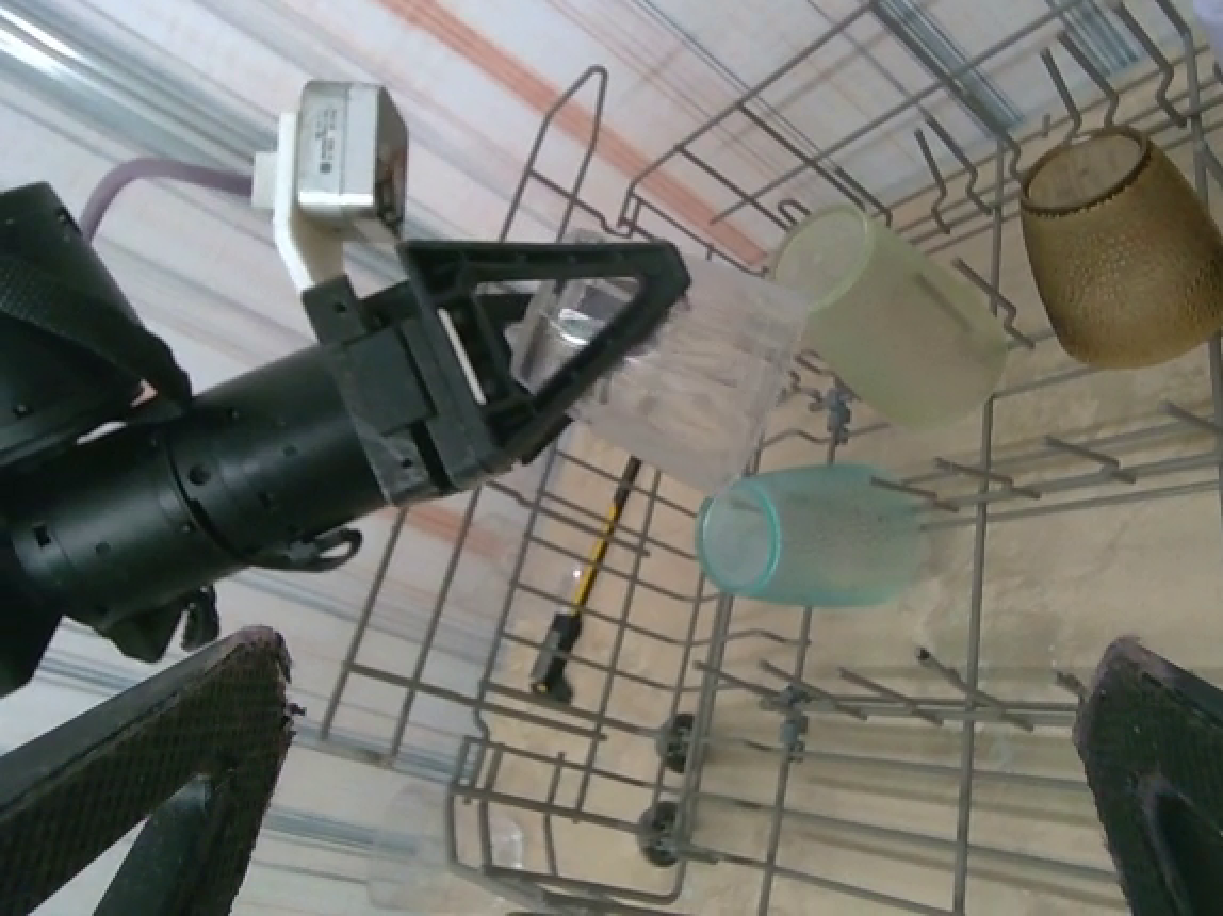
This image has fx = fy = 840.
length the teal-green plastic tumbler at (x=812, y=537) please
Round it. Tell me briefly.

Somewhere around 0.12 m.

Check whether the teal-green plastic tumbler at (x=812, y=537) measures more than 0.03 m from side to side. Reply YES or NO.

YES

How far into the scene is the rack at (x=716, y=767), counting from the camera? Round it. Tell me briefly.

0.51 m or so.

